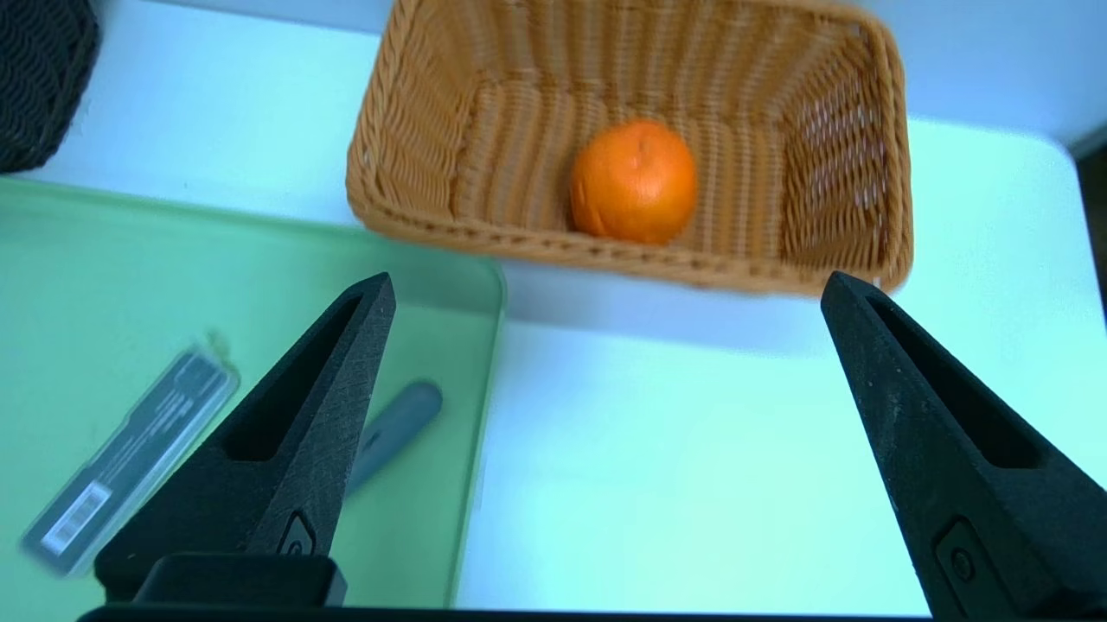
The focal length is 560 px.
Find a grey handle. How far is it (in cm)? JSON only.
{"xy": [399, 424], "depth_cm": 31.0}
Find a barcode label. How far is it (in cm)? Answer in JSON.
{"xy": [76, 517], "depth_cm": 29.0}
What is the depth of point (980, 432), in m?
0.08
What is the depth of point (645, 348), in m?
0.36
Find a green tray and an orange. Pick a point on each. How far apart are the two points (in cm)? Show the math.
Green tray: at (104, 259), depth ≈ 35.1 cm
Orange: at (634, 181), depth ≈ 30.1 cm
Offset in the image plane ≈ 33.0 cm
Depth offset = 35.1 − 30.1 = 5.0 cm
Total distance = √(offset in the image plane² + depth offset²) = √(33.0² + 5.0²) = 33.4 cm
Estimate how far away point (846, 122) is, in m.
0.34
